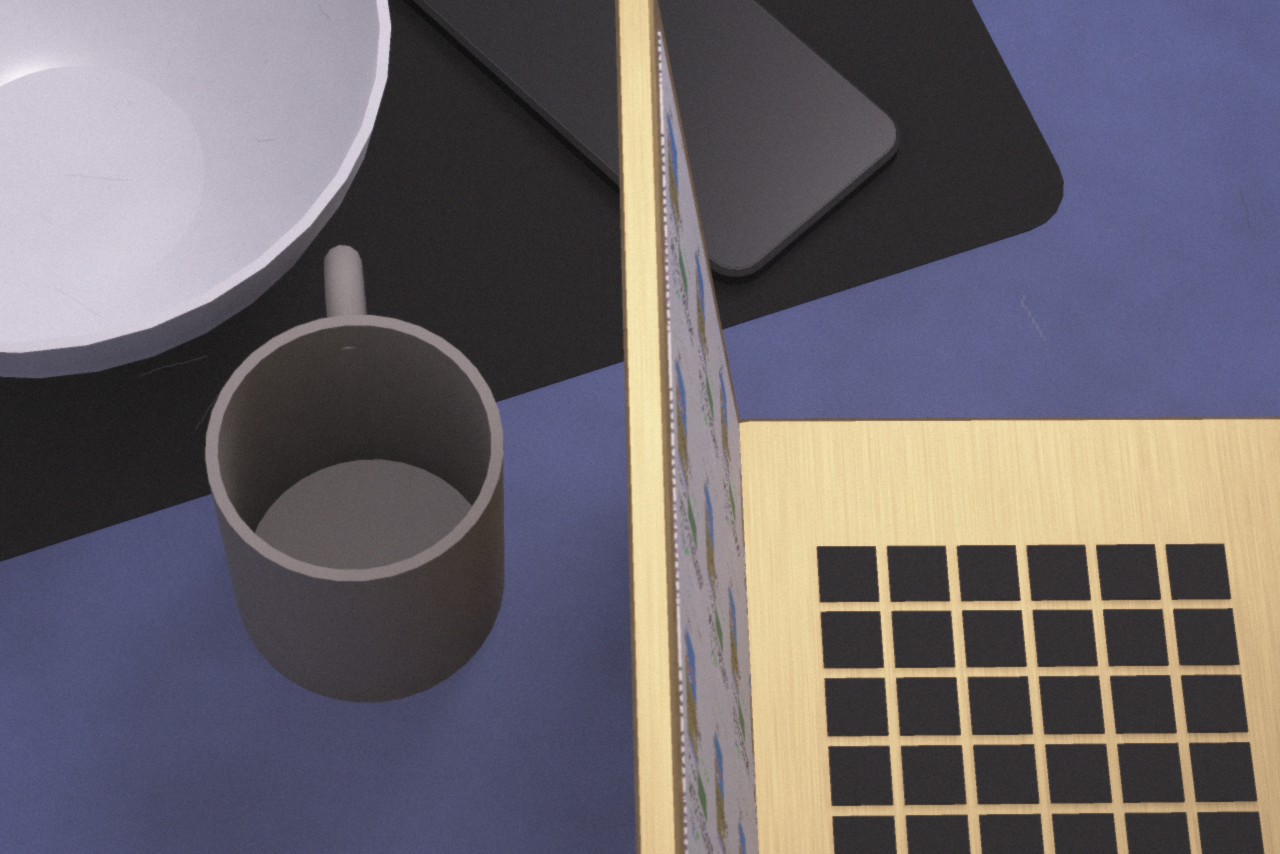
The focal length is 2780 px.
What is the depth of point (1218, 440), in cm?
77.0
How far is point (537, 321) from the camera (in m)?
0.79
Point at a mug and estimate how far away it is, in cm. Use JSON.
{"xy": [360, 489], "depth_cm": 76.2}
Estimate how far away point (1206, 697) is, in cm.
73.5
